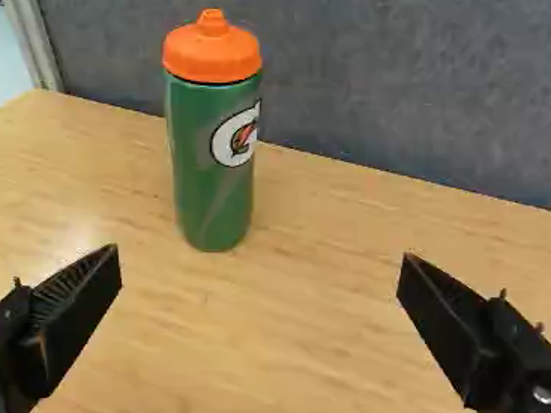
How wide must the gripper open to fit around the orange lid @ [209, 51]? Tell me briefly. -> Edge to edge, the orange lid @ [209, 51] spans 6.5 centimetres.
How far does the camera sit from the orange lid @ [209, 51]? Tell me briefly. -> From the lens, the orange lid @ [209, 51] is about 23.7 centimetres away.
